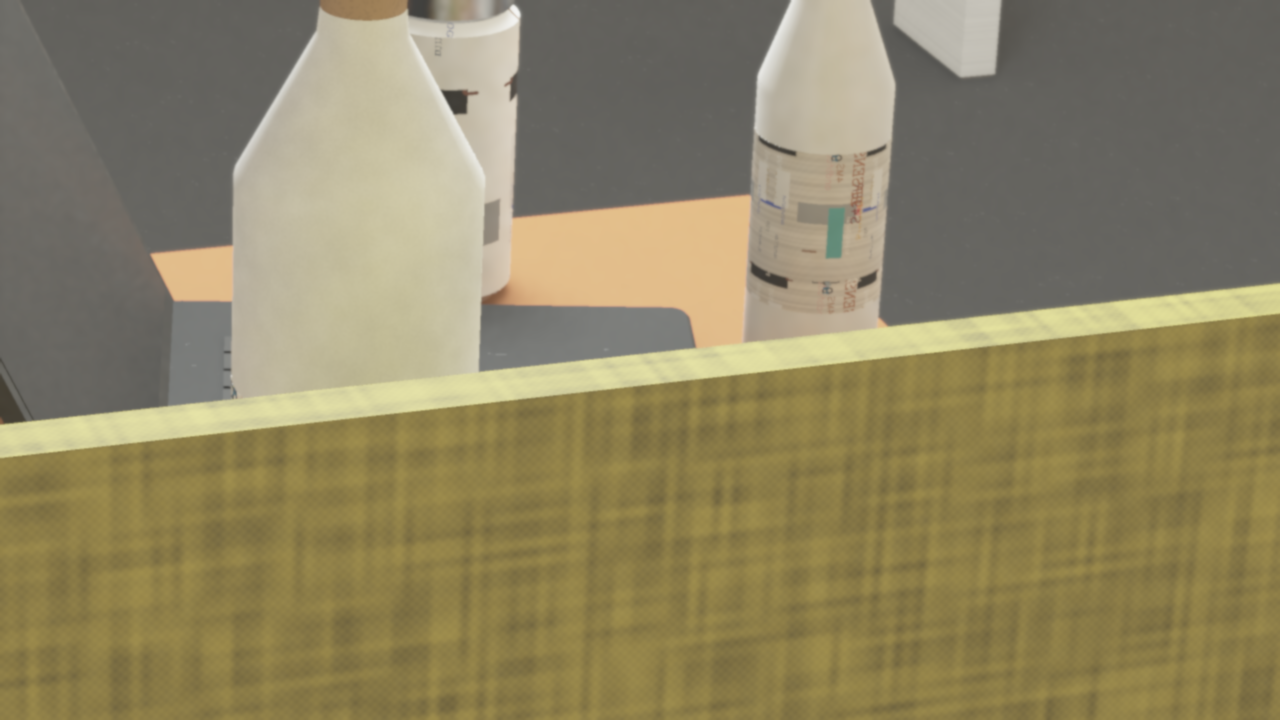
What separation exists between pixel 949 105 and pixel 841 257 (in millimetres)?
2595

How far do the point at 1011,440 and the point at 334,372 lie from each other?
33.7 centimetres

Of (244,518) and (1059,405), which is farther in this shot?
(1059,405)

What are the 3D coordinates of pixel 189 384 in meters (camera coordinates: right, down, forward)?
(-0.195, 0.011, 1.944)

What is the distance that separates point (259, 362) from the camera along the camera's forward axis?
157.2 cm

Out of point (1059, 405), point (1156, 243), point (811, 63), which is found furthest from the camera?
point (1156, 243)

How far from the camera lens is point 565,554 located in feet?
4.128

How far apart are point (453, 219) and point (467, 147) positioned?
0.106 feet

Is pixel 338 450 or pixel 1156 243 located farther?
pixel 1156 243

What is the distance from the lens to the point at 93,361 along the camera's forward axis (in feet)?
5.951

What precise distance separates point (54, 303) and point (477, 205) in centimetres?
28.5

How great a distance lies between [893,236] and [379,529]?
2998 mm

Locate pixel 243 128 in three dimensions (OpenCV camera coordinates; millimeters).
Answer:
(-387, -226, 4391)

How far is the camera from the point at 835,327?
1980mm

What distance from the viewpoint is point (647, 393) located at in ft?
4.092

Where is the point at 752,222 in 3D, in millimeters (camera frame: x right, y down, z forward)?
(50, -61, 1982)

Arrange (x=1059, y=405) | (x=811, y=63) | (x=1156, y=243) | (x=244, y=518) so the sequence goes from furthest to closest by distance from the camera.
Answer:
(x=1156, y=243) → (x=811, y=63) → (x=1059, y=405) → (x=244, y=518)

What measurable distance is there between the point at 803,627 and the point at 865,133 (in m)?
0.676

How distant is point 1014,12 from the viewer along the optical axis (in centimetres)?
481.8

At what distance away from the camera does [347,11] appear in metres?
1.537

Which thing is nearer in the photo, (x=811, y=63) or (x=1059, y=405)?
(x=1059, y=405)

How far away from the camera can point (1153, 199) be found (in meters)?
4.330

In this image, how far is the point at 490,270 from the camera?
6.766 ft
